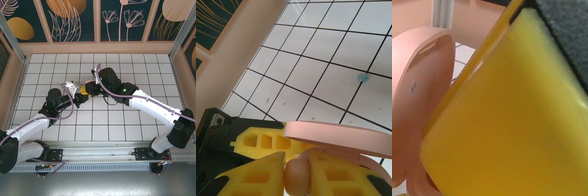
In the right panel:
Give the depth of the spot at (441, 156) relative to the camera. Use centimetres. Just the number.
5.9
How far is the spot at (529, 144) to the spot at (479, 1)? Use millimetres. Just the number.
813
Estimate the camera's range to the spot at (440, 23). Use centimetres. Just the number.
87.6
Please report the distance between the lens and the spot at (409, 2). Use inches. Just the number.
30.2
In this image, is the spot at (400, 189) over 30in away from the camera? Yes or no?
No.
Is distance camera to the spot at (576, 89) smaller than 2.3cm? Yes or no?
No.
